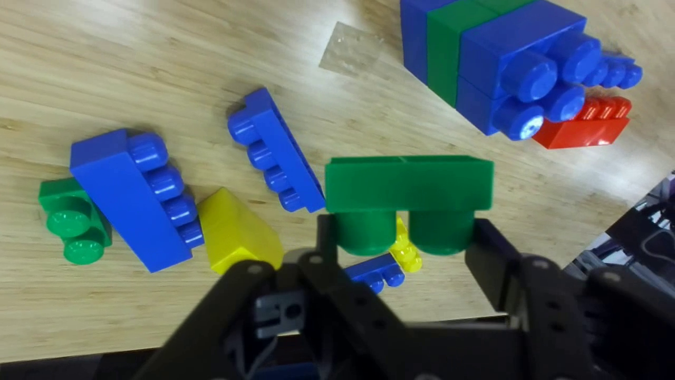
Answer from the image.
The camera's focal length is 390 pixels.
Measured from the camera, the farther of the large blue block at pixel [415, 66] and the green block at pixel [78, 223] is the large blue block.
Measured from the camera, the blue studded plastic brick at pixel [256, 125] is 28.6 centimeters away.
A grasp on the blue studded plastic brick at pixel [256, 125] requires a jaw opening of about 4.0 centimeters.
